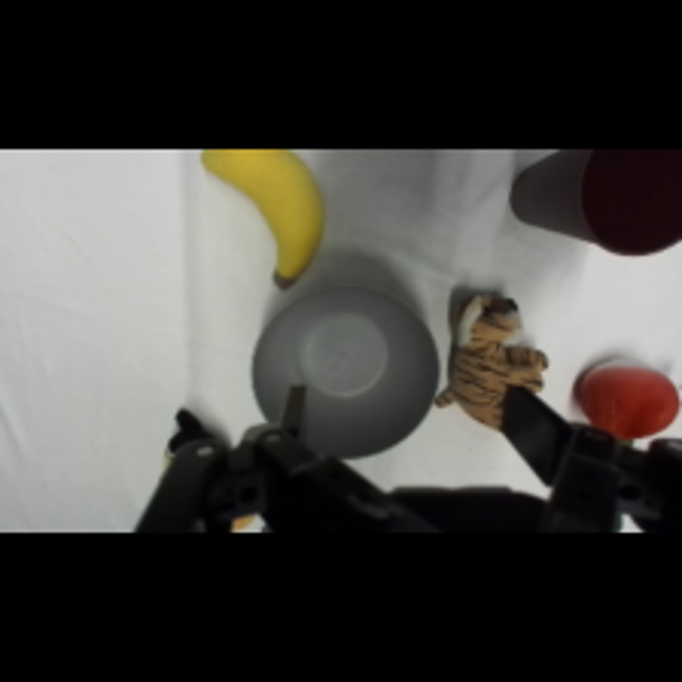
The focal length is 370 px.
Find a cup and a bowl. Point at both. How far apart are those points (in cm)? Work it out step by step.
Cup: at (601, 196), depth ≈ 31.8 cm
Bowl: at (345, 369), depth ≈ 40.2 cm
Difference in the image plane ≈ 27.0 cm
Depth difference = 40.2 − 31.8 = 8.4 cm
Total distance = √(difference in the image plane² + depth difference²) = √(27.0² + 8.4²) = 28.3 cm
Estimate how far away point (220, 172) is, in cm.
32.3
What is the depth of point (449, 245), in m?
0.370
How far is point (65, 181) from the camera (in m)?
0.348
